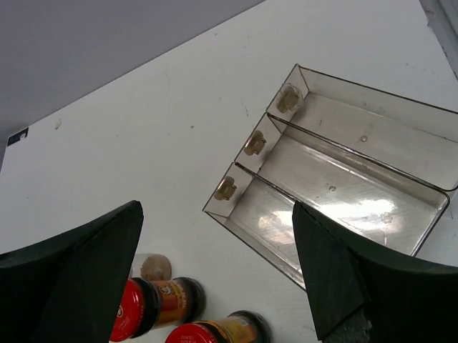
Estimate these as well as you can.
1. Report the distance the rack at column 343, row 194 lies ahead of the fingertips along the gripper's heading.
5.1 in.
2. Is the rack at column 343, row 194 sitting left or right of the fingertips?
Right.
